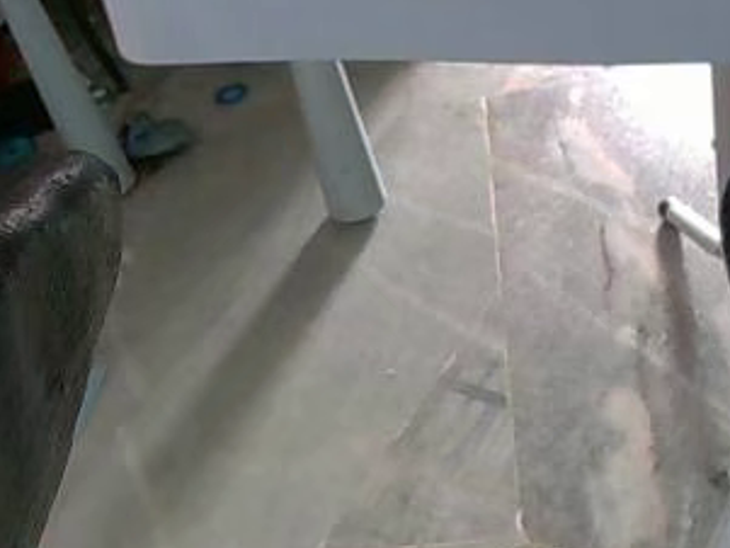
quick check: the surface at 219,8 or the surface at 340,459 closer to cam? The surface at 219,8, by the look of it.
quick check: the surface at 54,37 or the surface at 15,258 closer to cam? The surface at 15,258, by the look of it.
quick check: the surface at 391,212 or the surface at 510,515 closer to cam? The surface at 510,515, by the look of it.
What distance is the surface at 49,316 from the camera at? About 8.3 centimeters from the camera.
